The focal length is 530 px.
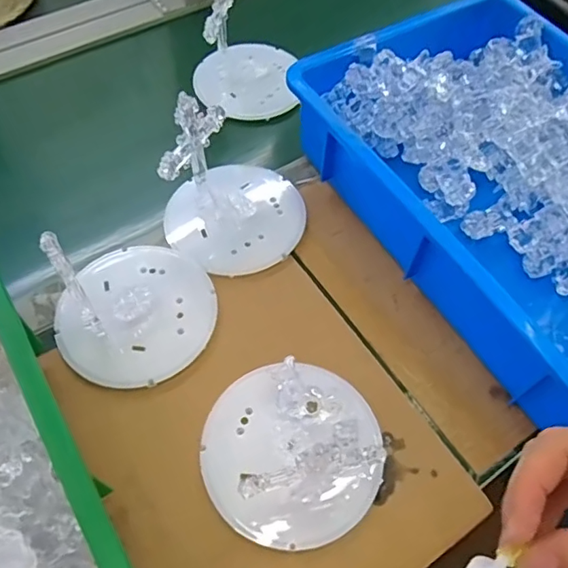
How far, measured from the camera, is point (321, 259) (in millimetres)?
478

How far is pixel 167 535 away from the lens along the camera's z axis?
0.364 metres

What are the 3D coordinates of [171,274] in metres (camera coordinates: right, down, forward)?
(-0.098, -0.008, 0.459)

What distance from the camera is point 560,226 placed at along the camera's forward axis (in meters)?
0.454

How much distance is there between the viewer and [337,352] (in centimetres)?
43.0

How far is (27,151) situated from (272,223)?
0.703m

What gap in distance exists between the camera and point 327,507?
0.367 metres

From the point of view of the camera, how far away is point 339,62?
50.1 cm

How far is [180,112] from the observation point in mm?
412

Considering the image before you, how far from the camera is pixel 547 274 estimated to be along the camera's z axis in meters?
0.459

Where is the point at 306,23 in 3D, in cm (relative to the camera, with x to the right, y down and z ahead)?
(4.8, -54.6, 110.3)

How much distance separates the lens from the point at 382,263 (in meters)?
0.480

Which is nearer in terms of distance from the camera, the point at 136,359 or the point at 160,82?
the point at 136,359

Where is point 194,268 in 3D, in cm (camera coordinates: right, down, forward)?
(-7.9, -1.3, 46.3)

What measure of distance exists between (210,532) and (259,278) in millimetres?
206

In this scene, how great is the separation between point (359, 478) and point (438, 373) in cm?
11.2

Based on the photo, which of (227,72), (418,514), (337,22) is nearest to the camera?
(418,514)

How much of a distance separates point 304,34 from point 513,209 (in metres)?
0.804

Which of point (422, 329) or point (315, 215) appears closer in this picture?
point (422, 329)

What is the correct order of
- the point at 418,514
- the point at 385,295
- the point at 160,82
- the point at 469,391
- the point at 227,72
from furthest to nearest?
1. the point at 160,82
2. the point at 227,72
3. the point at 385,295
4. the point at 469,391
5. the point at 418,514

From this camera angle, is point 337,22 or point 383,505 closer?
point 383,505

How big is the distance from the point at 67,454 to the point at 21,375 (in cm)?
6.2
